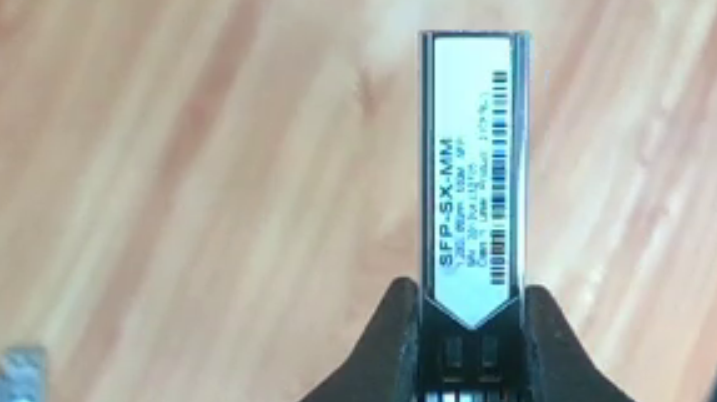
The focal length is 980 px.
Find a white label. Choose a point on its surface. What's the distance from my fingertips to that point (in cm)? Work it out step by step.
Where the fingertips would meet: pixel (474, 311), depth ≈ 14.9 cm
White label: pixel (473, 68), depth ≈ 11.1 cm
Forward = object depth − fingertip depth = 11.1 − 14.9 = -3.8 cm
Right of the fingertips ≈ 0.0 cm
Down from the fingertips ≈ -3.3 cm
Distance = √(forward² + right² + down²) = √((-3.8)² + 0.0² + (-3.3)²) = 5.0 cm
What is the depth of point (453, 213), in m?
0.114
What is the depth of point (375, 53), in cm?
44.0
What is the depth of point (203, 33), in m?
0.427
